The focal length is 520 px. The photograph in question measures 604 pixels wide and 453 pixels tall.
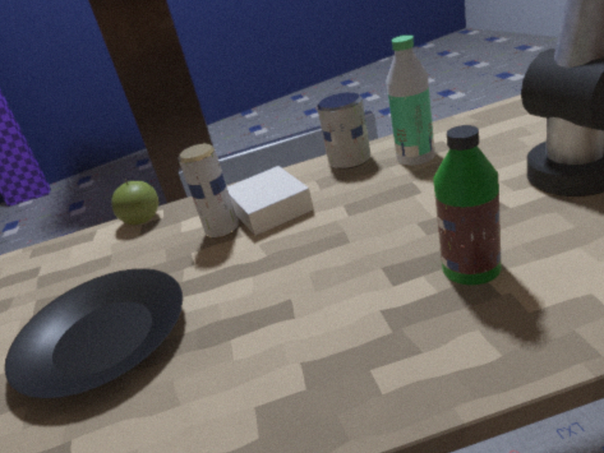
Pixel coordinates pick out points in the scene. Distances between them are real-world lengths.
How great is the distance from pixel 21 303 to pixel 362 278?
0.49m

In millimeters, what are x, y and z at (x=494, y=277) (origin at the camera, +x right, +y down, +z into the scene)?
(208, 55, 572)

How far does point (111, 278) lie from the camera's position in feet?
2.29

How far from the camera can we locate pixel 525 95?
0.66 m

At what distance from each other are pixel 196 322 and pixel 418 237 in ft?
0.97

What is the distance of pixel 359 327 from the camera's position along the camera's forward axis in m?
0.55

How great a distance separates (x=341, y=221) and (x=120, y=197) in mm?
359

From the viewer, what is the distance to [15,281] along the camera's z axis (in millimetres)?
788

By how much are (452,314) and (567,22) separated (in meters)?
0.36

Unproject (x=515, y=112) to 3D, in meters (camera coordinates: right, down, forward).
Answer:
(0.371, -0.198, 0.916)

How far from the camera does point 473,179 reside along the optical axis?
1.672 feet

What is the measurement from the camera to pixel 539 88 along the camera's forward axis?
0.64m

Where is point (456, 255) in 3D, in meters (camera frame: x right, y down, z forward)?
(0.163, 0.031, 0.559)

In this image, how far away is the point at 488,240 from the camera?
543mm

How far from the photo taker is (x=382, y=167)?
33.39 inches

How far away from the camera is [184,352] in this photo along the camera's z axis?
0.57 m

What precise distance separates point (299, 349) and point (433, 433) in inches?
6.33
